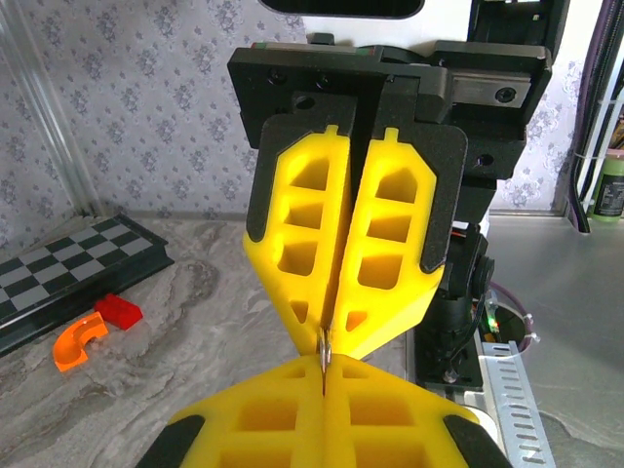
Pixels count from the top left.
**Question:** I need the width of the red block. Answer in mm. Return JSON.
**Answer:** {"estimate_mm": 36}

**Question:** What distance is the red block from the camera at? Answer in mm. Return JSON.
**Answer:** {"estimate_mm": 524}

**Question:** Between the chessboard @ (x=53, y=283) and the red block @ (x=120, y=312), what's the distance? Answer in mm. Return JSON.
**Answer:** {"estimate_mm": 127}

**Question:** distance camera the chessboard
Answer in mm. Return JSON.
**Answer:** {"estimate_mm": 557}

